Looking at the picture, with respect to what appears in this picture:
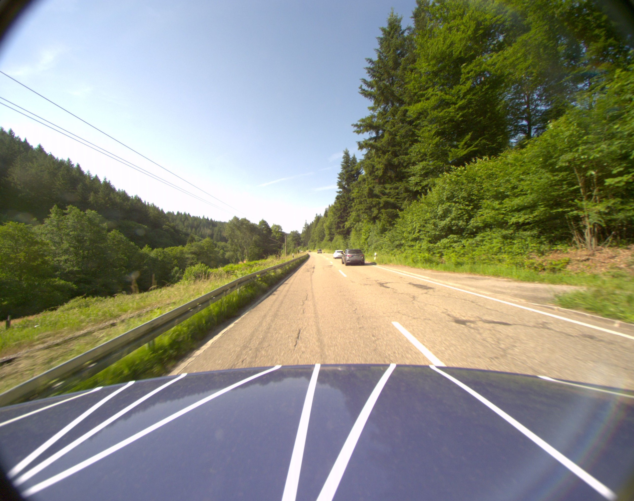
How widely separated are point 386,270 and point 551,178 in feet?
32.2

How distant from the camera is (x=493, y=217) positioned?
12.9 metres

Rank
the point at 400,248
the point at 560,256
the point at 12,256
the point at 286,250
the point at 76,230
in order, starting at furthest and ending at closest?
the point at 76,230 > the point at 286,250 > the point at 12,256 > the point at 400,248 > the point at 560,256

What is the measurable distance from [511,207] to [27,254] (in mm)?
51789

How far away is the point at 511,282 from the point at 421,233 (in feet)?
34.2

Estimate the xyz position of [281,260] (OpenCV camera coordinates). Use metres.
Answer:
(-2.84, 0.60, 17.02)

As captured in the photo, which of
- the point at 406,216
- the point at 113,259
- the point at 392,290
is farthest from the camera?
the point at 113,259

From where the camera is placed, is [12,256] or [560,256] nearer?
[560,256]

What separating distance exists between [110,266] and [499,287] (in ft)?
306

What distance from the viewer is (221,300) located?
5971 millimetres

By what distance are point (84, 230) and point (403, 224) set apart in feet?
248

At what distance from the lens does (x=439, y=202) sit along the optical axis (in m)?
17.0

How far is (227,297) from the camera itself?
5.98 meters

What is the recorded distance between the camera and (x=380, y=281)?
11.0 m

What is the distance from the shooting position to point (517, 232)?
13.3 metres

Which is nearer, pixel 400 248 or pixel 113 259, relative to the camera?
pixel 400 248

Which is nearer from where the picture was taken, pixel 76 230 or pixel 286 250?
pixel 286 250

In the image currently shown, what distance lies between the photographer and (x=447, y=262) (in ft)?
50.8

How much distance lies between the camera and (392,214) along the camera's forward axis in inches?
1003

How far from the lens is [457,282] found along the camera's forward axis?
396 inches

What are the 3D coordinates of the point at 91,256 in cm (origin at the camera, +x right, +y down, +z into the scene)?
(-5921, 89, 5813)

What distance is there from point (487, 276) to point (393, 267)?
801 cm

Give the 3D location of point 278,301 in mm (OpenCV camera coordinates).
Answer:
(-1351, 1651, 7674)
